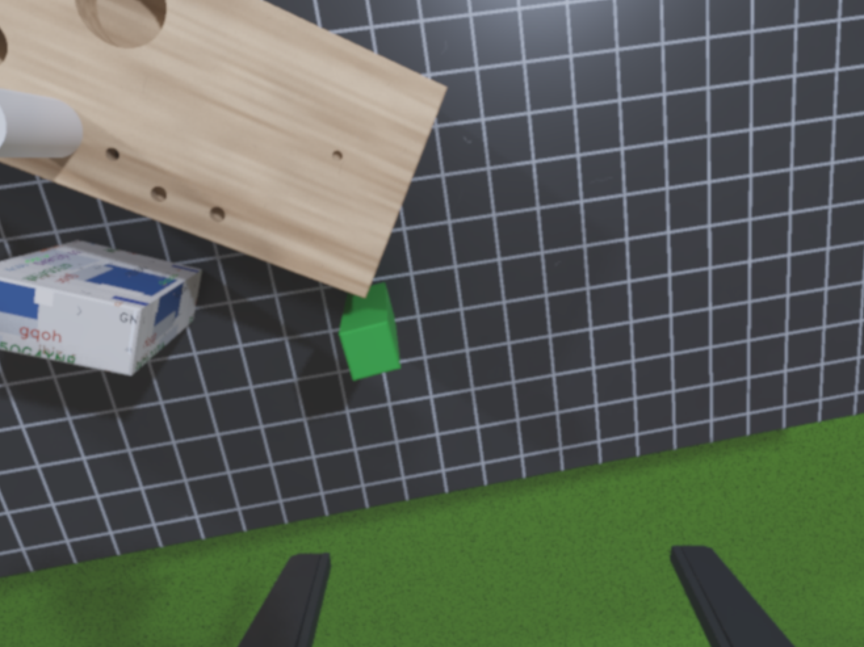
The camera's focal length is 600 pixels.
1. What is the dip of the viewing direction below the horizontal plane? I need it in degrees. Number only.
74
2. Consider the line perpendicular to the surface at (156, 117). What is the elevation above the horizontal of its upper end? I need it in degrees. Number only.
90
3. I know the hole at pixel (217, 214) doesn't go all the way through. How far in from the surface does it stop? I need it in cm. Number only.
0.6
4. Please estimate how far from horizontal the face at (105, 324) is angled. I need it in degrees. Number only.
0
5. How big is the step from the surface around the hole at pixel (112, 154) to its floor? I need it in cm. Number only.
1.0
